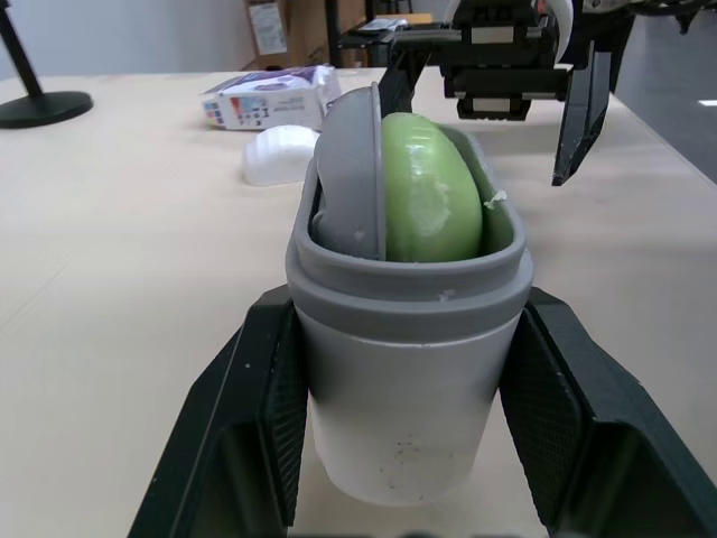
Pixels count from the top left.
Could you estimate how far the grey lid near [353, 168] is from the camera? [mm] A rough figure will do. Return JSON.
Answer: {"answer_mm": 72}
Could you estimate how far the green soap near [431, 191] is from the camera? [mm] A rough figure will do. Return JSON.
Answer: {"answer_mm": 74}
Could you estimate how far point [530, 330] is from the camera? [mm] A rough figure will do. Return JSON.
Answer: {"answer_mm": 73}
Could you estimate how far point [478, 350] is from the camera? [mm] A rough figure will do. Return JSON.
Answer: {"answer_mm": 70}
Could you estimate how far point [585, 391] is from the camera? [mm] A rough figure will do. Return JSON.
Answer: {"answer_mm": 61}
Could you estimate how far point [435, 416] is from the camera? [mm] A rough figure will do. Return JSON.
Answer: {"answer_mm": 78}
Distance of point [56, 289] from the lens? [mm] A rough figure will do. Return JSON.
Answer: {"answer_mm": 221}
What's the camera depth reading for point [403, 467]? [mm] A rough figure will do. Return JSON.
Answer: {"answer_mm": 88}
